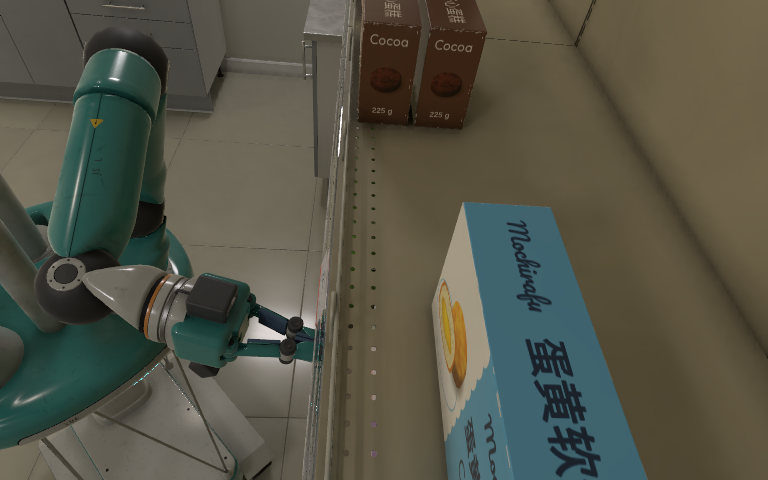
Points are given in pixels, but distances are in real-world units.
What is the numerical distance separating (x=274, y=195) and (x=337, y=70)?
0.807m

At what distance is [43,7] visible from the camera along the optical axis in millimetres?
2369

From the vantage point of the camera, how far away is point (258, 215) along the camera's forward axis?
2373 mm

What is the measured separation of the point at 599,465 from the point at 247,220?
7.483 ft

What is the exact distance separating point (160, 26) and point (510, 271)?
2746 mm

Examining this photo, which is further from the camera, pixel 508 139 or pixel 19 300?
pixel 19 300

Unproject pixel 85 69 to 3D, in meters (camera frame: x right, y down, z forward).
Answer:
(-0.322, -0.184, 0.505)

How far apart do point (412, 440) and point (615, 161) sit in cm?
43.4

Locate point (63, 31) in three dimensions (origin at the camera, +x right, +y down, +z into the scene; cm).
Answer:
(-168.3, -109.5, 246.0)

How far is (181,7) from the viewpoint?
238.0cm

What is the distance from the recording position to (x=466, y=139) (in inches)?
22.79

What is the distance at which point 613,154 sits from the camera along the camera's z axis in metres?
0.587

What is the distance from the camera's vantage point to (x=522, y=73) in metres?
0.706

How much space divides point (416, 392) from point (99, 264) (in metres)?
0.301

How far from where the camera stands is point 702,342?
41.0 centimetres

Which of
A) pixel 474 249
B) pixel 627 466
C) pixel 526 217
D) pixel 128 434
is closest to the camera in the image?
pixel 627 466

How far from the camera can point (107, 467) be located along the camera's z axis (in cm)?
135.6

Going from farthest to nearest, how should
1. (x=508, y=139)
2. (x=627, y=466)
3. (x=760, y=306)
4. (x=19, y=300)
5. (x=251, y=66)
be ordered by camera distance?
1. (x=251, y=66)
2. (x=19, y=300)
3. (x=508, y=139)
4. (x=760, y=306)
5. (x=627, y=466)

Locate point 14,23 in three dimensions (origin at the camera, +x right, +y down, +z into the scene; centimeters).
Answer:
(-191.2, -112.1, 242.5)

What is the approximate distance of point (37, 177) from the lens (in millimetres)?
2404

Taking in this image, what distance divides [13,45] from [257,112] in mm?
1291

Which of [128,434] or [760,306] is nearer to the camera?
[760,306]

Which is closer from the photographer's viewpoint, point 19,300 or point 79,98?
point 79,98
